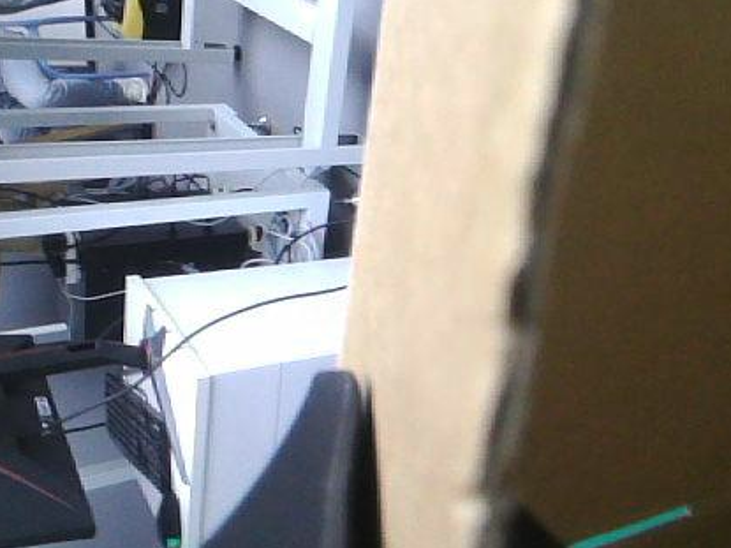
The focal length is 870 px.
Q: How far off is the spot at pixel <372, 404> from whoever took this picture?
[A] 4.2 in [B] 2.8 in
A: A
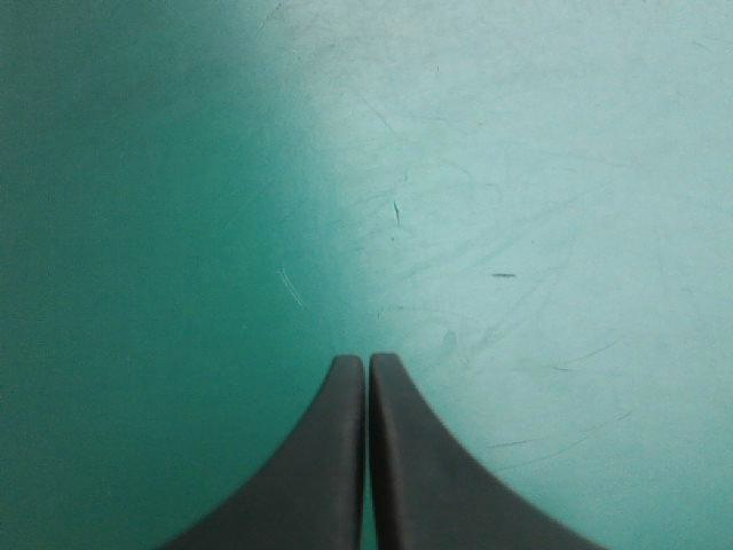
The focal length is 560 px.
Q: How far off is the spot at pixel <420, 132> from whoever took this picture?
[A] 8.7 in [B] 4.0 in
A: A
